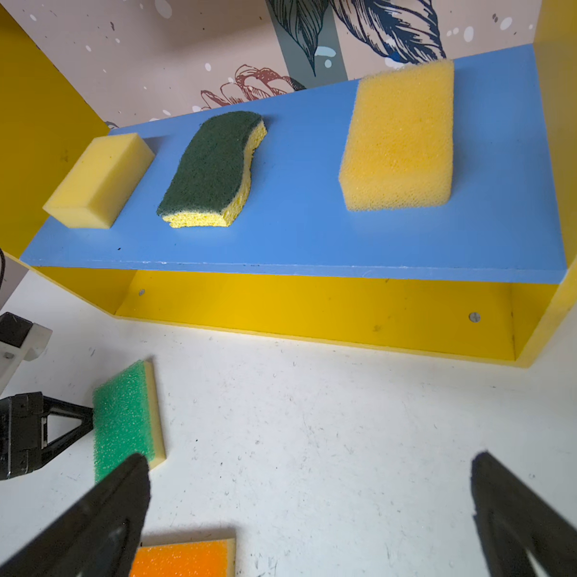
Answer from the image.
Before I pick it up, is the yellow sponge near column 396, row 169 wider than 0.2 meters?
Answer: no
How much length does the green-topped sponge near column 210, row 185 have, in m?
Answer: 0.112
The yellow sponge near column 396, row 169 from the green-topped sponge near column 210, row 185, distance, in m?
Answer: 0.145
